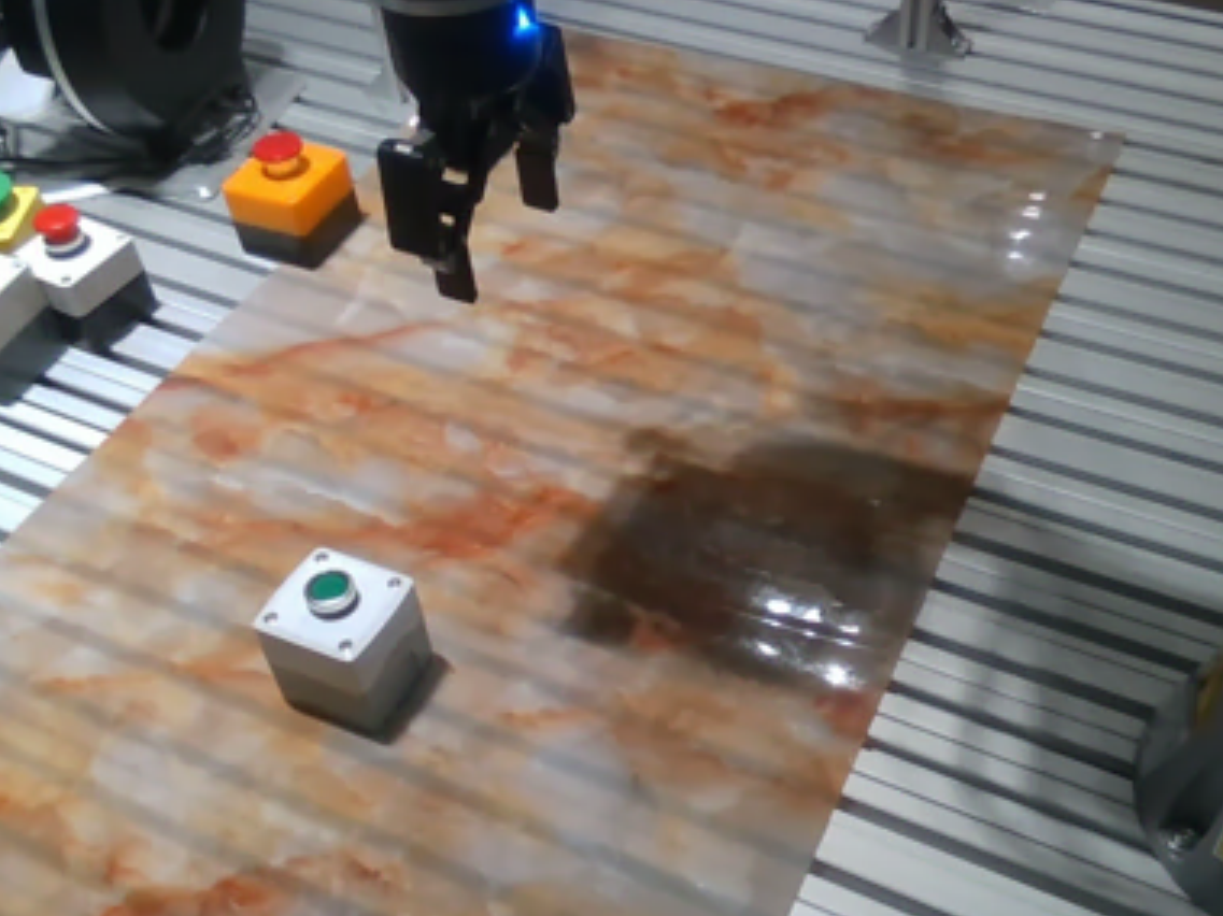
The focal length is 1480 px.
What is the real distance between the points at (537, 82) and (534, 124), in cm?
4.0
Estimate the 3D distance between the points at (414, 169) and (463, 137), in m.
0.04
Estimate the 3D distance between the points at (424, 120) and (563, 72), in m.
0.11
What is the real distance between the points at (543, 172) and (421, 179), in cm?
13.1
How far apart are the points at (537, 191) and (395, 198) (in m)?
0.13
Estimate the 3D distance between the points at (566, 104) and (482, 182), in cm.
9.3
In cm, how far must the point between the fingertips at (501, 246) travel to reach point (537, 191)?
4.4
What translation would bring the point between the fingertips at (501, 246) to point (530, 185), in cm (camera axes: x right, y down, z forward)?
1.5, -3.9, 1.7
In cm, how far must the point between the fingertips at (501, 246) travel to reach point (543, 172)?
4.9
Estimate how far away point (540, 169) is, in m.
0.84
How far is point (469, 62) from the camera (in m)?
0.71
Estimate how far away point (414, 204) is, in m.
0.74
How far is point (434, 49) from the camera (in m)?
0.71
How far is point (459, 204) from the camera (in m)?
0.76
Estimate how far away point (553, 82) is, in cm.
81.4
